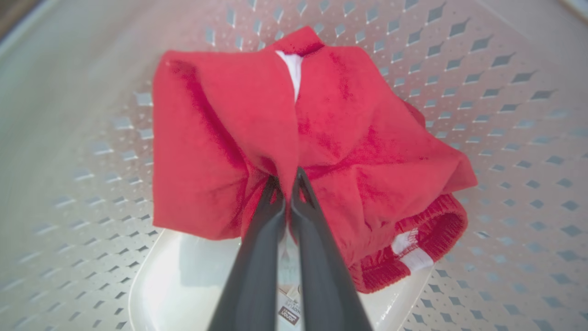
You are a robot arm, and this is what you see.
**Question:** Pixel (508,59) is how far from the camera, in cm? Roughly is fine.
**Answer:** 9 centimetres.

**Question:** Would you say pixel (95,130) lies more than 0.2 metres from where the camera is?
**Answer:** No.

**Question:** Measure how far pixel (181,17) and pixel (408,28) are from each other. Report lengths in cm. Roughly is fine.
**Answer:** 10 centimetres.

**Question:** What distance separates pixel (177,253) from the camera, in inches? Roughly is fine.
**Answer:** 7 inches.

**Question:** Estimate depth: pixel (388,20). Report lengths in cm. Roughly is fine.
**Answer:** 11 centimetres.

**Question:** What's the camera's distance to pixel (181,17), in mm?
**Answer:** 86 millimetres.

